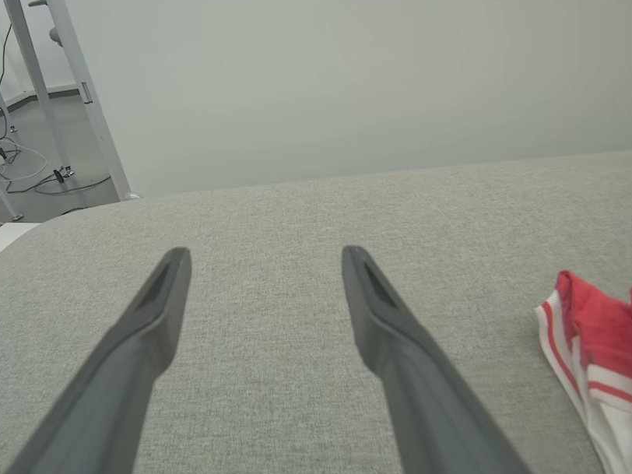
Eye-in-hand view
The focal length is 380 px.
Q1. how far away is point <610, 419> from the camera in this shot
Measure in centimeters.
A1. 18.9 cm, roughly.

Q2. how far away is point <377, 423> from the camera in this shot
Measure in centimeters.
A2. 20.0 cm, roughly.

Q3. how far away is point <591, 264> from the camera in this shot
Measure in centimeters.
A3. 28.8 cm, roughly.

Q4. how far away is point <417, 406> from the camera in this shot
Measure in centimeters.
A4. 7.0 cm, roughly.

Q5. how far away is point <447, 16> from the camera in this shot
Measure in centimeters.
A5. 56.3 cm, roughly.

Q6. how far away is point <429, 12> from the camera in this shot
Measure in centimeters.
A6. 55.8 cm, roughly.

